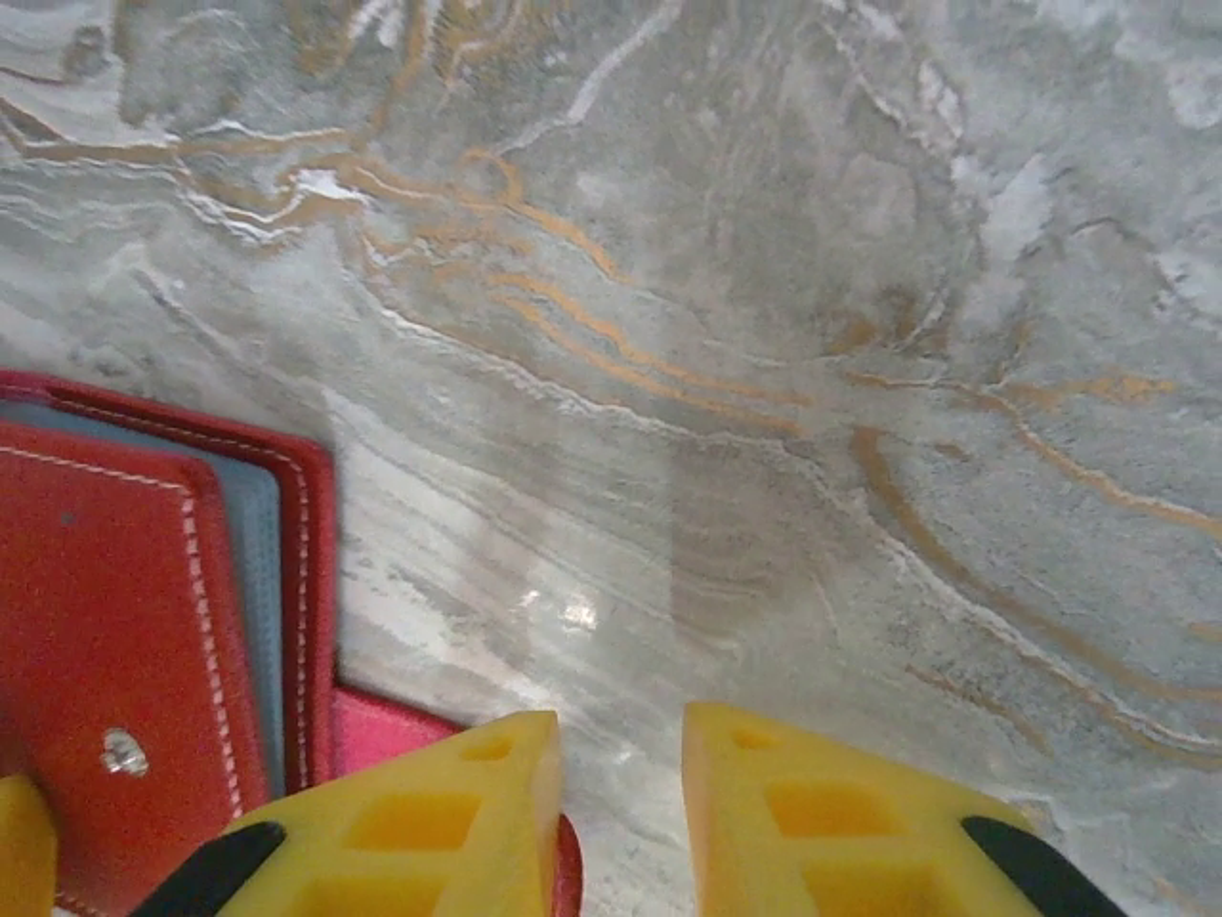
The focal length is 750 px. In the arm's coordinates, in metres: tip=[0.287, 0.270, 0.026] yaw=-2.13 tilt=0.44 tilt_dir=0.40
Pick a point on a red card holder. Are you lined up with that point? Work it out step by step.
Red card holder: at (121, 616)
Spot straight below the gripper: (647, 703)
Gap right in the image ≈ -0.071 m
Gap up in the image ≈ 0.012 m
Image right, in the arm's axes = (cos(yaw), sin(yaw)) = (cos(-2.13), sin(-2.13)) = (-0.531, -0.848)
Image up, in the arm's axes = (-sin(yaw), cos(yaw)) = (0.848, -0.531)
Move = gap right × image right + gap up × image up = -0.071 × (-0.531, -0.848) + 0.012 × (0.848, -0.531) = (0.048, 0.054) m
Goal = tip + move = (0.287, 0.270) + (0.048, 0.054) = (0.335, 0.324) m
Length of the move = √(0.048² + 0.054²) = 0.072 m
Lined up (within 0.02 m)? 0.072 ≥ 0.02, so no
